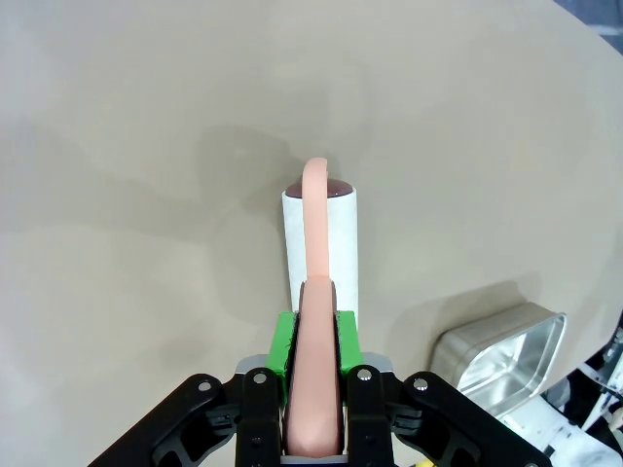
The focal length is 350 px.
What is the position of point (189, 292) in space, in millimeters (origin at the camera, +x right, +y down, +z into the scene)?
(-80, 36, 223)

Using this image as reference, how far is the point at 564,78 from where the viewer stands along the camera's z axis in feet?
0.973

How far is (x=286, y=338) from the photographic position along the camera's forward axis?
0.131 meters

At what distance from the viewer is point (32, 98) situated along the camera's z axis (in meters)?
0.150

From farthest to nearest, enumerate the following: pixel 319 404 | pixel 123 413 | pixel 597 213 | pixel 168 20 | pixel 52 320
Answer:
pixel 597 213
pixel 123 413
pixel 52 320
pixel 168 20
pixel 319 404

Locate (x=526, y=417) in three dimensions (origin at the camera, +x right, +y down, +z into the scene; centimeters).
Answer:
(51.1, 42.6, 65.3)

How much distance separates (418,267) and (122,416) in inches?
10.79

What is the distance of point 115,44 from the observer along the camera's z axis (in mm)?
161

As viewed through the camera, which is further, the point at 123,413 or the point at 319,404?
the point at 123,413

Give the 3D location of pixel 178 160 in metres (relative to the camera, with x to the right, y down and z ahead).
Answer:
(-0.078, -0.047, 0.197)

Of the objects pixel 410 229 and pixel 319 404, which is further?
pixel 410 229

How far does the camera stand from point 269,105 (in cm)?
20.6

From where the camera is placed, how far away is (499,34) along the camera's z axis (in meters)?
0.250

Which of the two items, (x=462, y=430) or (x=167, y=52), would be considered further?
(x=167, y=52)

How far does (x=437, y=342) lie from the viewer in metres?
0.327

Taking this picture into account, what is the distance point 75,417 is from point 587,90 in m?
0.644

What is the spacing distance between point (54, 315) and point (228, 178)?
153 mm

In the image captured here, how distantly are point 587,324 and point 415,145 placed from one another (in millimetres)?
545

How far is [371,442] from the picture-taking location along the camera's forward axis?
8.0cm

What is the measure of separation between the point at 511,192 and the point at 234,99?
26.8 cm

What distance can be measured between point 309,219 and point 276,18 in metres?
0.130

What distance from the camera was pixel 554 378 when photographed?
502mm

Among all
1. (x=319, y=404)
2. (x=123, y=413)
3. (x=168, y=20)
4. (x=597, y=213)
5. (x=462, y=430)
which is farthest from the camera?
(x=597, y=213)
